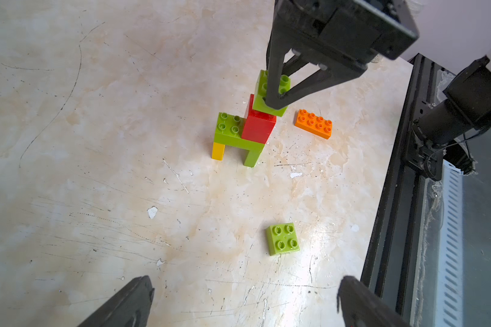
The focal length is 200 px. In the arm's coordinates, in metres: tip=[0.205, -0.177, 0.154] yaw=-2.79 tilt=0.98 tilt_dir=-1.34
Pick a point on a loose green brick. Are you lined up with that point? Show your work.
Loose green brick: pixel (283, 239)
Going straight down, the gripper lands at: (217, 291)
Error right in the picture: about 0.074 m
Error up in the picture: about 0.051 m
Picture right, in the arm's axes = (cos(yaw), sin(yaw)) = (cos(-2.79), sin(-2.79)) = (-0.939, -0.344)
Picture up, in the arm's axes = (-sin(yaw), cos(yaw)) = (0.344, -0.939)
Move = error right * picture right + error up * picture up = 0.074 * (-0.939, -0.344) + 0.051 * (0.344, -0.939) = (-0.052, -0.073) m
Target = tip + move = (0.205, -0.177) + (-0.052, -0.073) = (0.153, -0.250) m
Distance to move = sqrt((-0.052)^2 + (-0.073)^2) = 0.090 m
Lined up (within 0.02 m)? 0.090 >= 0.02, so no
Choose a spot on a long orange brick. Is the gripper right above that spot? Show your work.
Long orange brick: pixel (313, 123)
Going straight down, the gripper lands at: (217, 291)
Error right in the picture: about 0.149 m
Error up in the picture: about 0.235 m
Picture right, in the arm's axes = (cos(yaw), sin(yaw)) = (cos(-2.79), sin(-2.79)) = (-0.939, -0.344)
Picture up, in the arm's axes = (-sin(yaw), cos(yaw)) = (0.344, -0.939)
Move = error right * picture right + error up * picture up = 0.149 * (-0.939, -0.344) + 0.235 * (0.344, -0.939) = (-0.059, -0.272) m
Target = tip + move = (0.205, -0.177) + (-0.059, -0.272) = (0.146, -0.449) m
Distance to move = sqrt((-0.059)^2 + (-0.272)^2) = 0.278 m
Lined up (within 0.02 m)? 0.278 >= 0.02, so no
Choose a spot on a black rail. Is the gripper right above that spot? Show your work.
Black rail: pixel (389, 220)
Going straight down, the gripper lands at: (217, 291)
Error right in the picture: about 0.256 m
Error up in the picture: about 0.088 m
Picture right, in the arm's axes = (cos(yaw), sin(yaw)) = (cos(-2.79), sin(-2.79)) = (-0.939, -0.344)
Picture up, in the arm's axes = (-sin(yaw), cos(yaw)) = (0.344, -0.939)
Move = error right * picture right + error up * picture up = 0.256 * (-0.939, -0.344) + 0.088 * (0.344, -0.939) = (-0.210, -0.171) m
Target = tip + move = (0.205, -0.177) + (-0.210, -0.171) = (-0.005, -0.348) m
Distance to move = sqrt((-0.210)^2 + (-0.171)^2) = 0.271 m
Lined up (within 0.02 m)? 0.271 >= 0.02, so no
